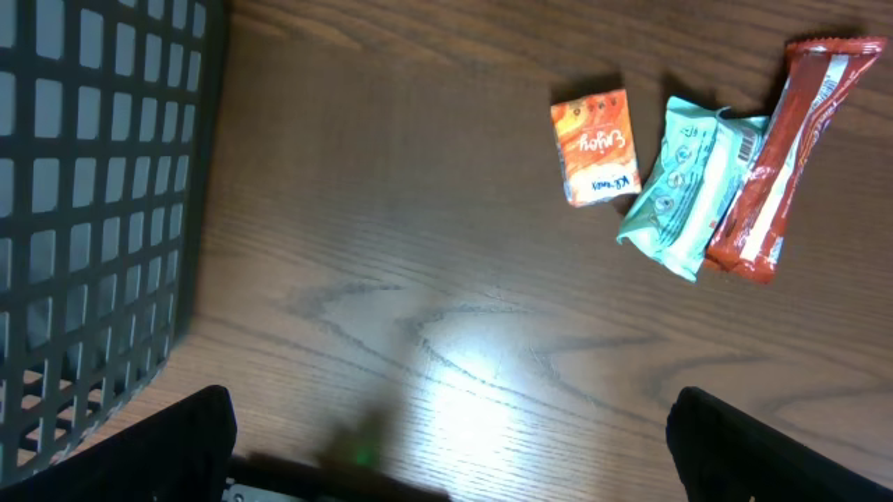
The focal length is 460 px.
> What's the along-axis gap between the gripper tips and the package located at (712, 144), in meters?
Still 0.251m.
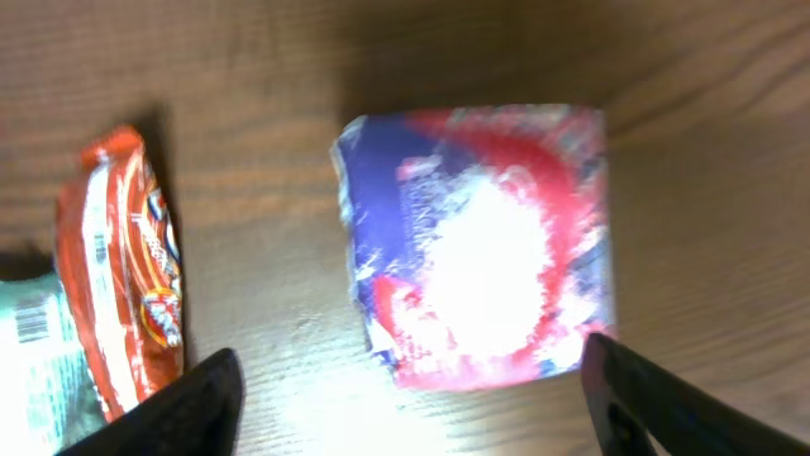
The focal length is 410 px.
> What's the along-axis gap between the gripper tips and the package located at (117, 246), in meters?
Still 0.105m.
